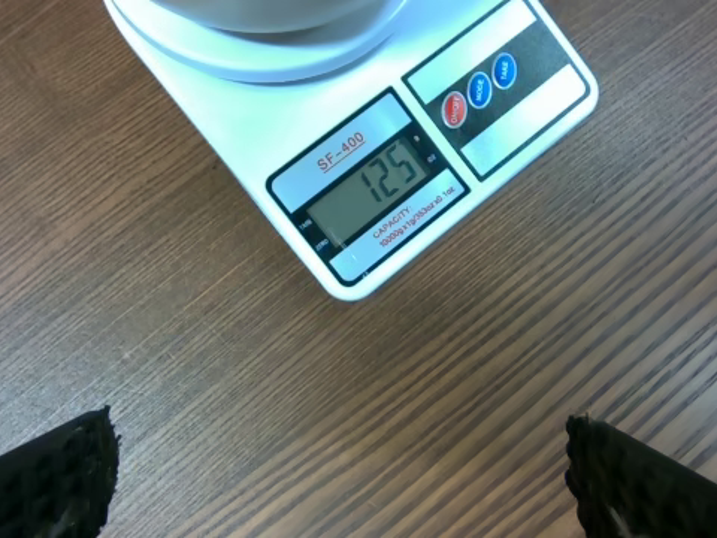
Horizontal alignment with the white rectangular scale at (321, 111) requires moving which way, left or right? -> I'd say left.
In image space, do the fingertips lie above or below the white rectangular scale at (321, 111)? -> The fingertips appear below the white rectangular scale at (321, 111) in the picture.
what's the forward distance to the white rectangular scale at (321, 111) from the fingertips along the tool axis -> The white rectangular scale at (321, 111) is 13.6 centimetres ahead.
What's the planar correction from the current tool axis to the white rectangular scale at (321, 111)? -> In the gripper's frame, pointing the fingers straight at the white rectangular scale at (321, 111) calls for a shift of 1.3 centimetres to the left and 4.3 centimetres up.
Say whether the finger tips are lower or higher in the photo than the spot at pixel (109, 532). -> The finger tips are higher in the photo.
